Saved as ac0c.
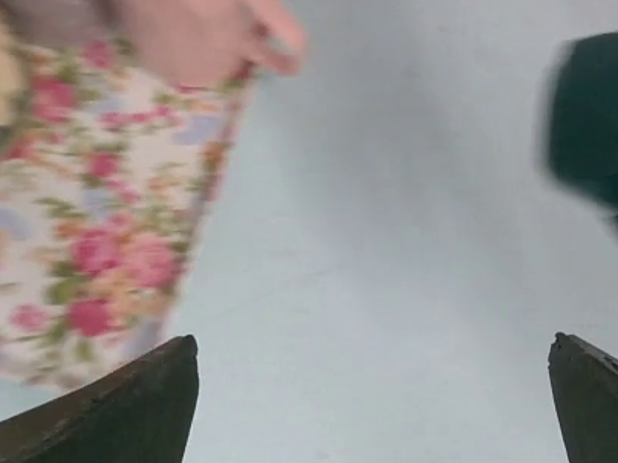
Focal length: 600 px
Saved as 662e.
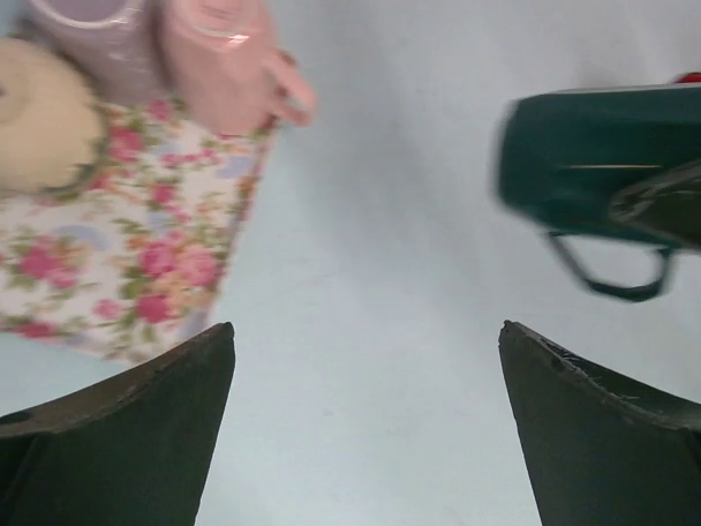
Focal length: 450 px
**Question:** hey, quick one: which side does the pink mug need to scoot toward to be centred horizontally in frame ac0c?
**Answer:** Right.

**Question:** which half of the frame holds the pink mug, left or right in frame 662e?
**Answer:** Left.

